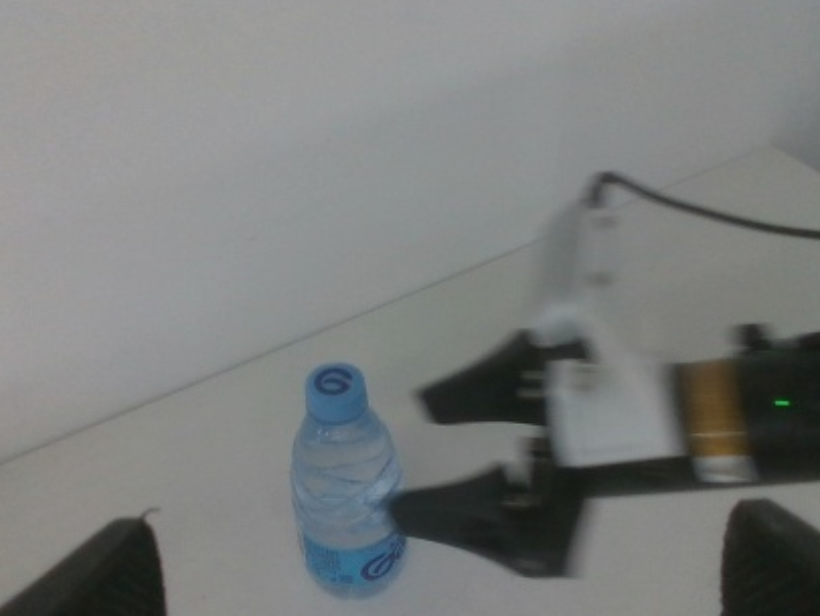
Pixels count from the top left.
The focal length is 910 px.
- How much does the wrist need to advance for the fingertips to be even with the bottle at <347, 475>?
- 32 cm
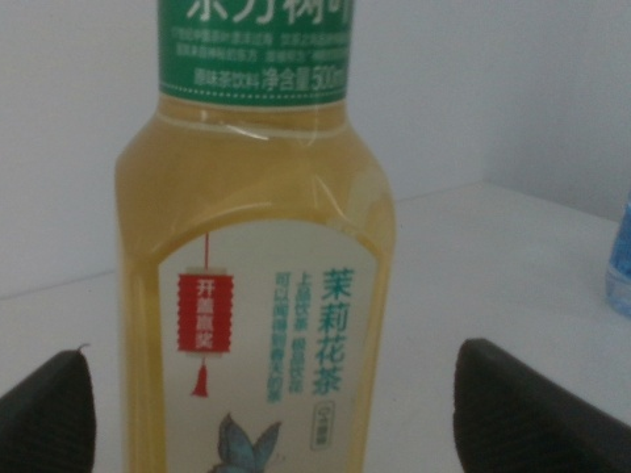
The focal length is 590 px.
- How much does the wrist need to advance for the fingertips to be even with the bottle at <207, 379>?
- 13 cm
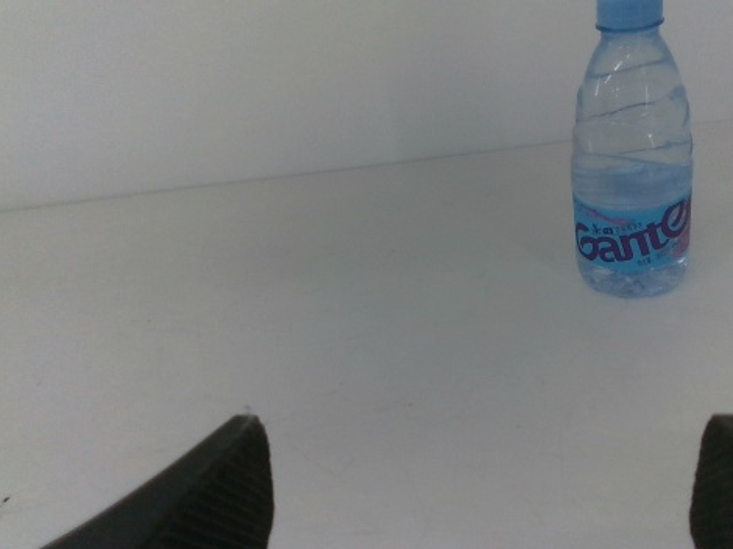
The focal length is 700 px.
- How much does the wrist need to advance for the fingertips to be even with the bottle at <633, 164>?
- 27 cm
